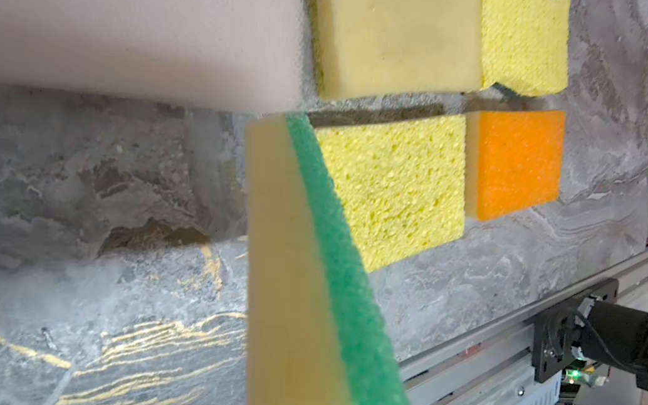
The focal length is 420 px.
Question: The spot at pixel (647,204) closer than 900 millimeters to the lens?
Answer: yes

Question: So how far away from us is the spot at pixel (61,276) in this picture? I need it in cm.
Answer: 16.1

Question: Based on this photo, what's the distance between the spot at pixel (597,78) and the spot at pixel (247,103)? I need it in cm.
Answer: 38.5

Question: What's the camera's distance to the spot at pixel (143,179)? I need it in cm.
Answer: 17.5

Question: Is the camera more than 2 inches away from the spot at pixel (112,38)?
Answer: yes

